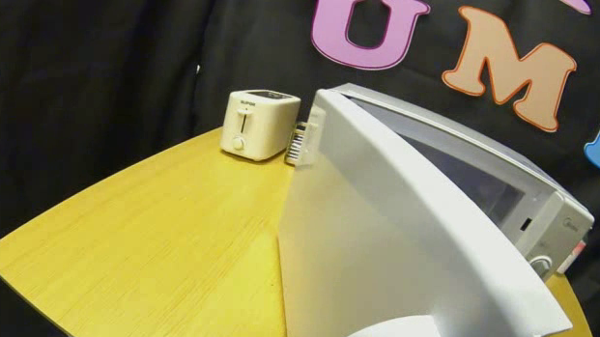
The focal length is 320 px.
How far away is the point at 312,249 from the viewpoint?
0.264 metres

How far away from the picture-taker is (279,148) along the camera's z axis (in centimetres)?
74.6

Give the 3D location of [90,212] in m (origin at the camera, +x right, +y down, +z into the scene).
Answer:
(-0.309, 0.057, 0.377)

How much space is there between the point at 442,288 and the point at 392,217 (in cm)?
5.6

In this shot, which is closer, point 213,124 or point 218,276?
point 218,276

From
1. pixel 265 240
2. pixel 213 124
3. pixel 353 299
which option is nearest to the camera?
pixel 353 299

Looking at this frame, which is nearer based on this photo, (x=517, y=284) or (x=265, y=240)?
(x=517, y=284)

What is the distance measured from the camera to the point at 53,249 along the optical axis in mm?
288

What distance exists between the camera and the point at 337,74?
0.827 m

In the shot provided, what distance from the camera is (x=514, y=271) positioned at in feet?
0.269

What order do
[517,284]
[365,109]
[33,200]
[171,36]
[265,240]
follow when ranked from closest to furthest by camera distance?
[517,284] < [365,109] < [265,240] < [33,200] < [171,36]

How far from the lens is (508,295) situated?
0.241ft

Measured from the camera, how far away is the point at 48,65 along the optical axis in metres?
0.444

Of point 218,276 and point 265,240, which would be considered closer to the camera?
point 218,276

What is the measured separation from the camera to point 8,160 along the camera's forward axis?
409mm

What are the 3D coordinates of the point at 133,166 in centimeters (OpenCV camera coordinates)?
(-31.8, -2.0, 54.0)

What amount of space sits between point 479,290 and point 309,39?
0.867m

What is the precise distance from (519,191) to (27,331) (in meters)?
1.109

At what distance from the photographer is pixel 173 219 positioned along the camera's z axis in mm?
418

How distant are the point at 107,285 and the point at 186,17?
81.7 centimetres

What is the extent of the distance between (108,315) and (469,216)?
1.061ft

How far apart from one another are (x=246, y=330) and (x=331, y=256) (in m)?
0.144

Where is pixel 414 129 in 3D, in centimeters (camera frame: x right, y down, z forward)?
(13.6, -5.9, 35.5)
